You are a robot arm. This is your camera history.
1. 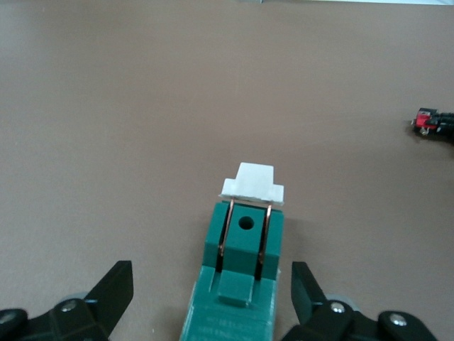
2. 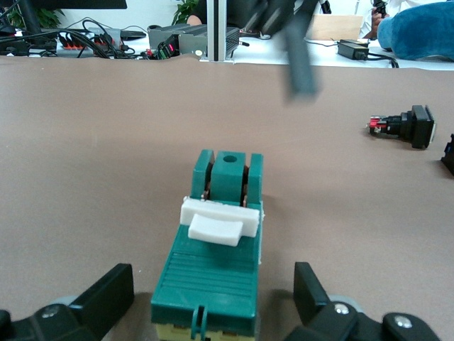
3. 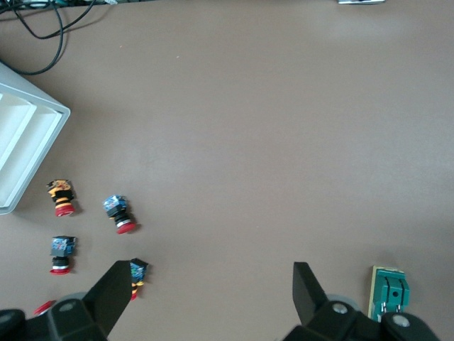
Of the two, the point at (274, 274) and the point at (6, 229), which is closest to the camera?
point at (274, 274)

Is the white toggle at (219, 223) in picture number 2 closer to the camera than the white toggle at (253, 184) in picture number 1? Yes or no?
yes

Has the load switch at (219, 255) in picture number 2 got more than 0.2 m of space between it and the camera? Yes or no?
no

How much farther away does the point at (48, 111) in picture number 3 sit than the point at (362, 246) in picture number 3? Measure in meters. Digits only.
0.081

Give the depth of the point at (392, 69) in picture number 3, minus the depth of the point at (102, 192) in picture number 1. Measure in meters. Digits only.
0.272

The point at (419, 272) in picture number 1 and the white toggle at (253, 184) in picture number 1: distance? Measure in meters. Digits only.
0.127

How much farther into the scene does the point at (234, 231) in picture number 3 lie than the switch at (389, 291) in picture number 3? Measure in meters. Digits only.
0.099

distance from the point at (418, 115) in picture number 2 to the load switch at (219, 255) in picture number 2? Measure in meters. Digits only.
0.280

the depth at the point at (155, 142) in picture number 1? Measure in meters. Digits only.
0.263

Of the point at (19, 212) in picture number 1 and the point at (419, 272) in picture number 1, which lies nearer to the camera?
point at (419, 272) in picture number 1

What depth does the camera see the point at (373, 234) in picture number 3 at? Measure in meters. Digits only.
0.492

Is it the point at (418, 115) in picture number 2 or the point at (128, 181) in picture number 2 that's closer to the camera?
point at (128, 181) in picture number 2

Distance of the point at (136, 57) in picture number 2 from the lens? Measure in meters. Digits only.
0.728

